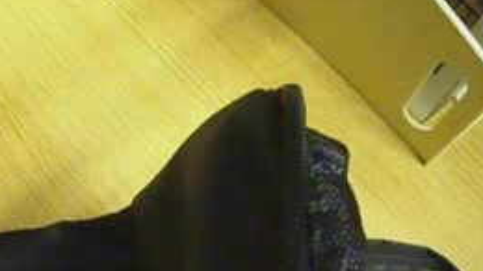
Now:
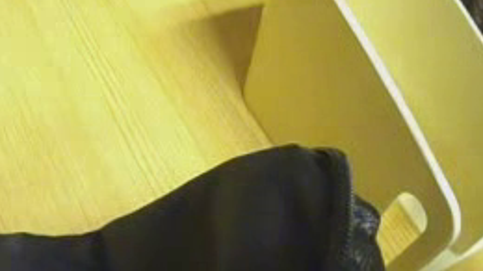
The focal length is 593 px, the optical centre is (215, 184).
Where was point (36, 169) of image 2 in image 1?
[91, 107]
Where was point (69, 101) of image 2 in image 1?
[98, 35]
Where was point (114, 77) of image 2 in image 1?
[132, 3]
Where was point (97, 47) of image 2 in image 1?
out of view
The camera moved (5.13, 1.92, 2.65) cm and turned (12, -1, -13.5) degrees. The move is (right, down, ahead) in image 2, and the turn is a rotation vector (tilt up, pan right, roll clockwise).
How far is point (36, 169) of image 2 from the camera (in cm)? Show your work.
Match in image 1: (91, 107)
Lens distortion: too large to triangulate
Depth: about 41.6 cm
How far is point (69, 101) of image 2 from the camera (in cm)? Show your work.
Match in image 1: (98, 35)
Lens distortion: too large to triangulate
Depth: about 45.2 cm
